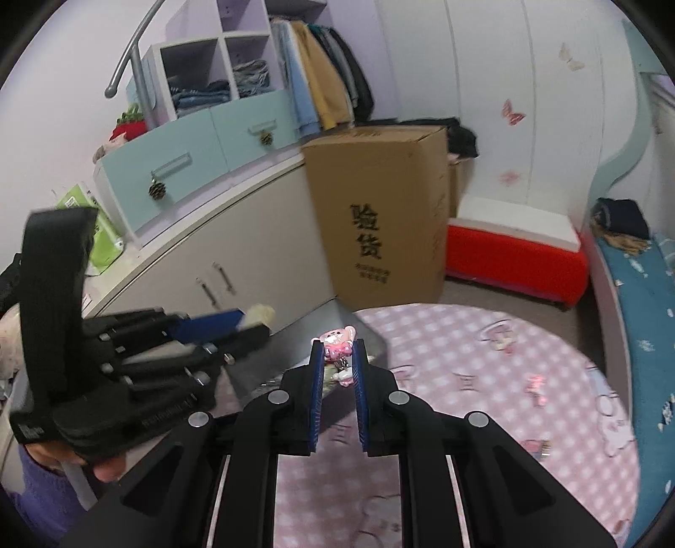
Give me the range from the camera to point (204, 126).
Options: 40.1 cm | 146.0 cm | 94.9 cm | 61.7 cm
61.7 cm
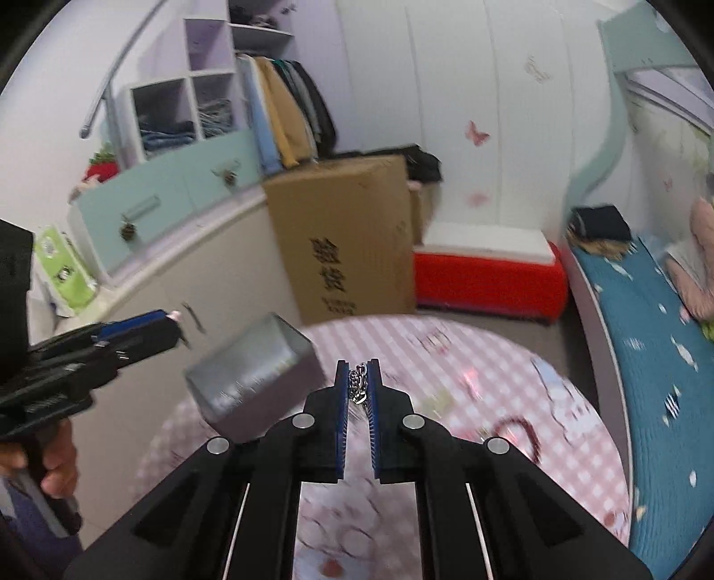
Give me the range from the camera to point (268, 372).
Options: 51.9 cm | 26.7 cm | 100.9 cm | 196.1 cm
26.7 cm
